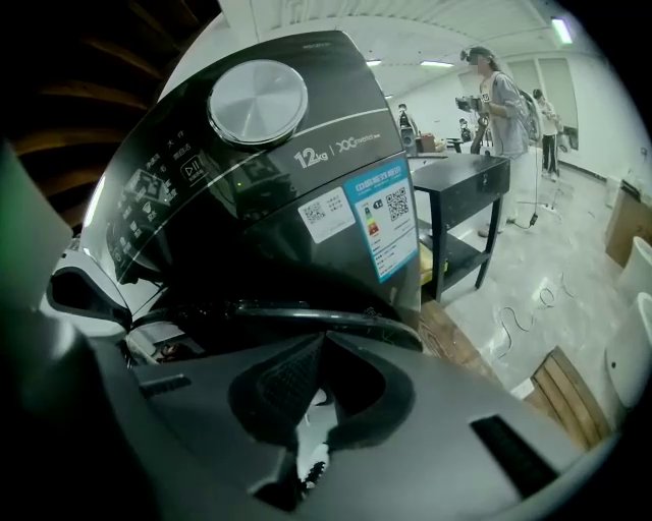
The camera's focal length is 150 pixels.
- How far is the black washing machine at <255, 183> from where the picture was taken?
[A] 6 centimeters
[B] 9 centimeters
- B
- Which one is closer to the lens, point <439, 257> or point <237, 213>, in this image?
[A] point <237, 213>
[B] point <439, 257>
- A
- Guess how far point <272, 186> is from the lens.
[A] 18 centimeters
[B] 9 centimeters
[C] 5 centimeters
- B
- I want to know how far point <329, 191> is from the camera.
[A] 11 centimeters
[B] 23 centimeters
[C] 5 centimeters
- A
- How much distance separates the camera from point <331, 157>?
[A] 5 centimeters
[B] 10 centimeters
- B
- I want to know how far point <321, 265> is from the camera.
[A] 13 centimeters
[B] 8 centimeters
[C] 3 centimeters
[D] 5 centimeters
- A
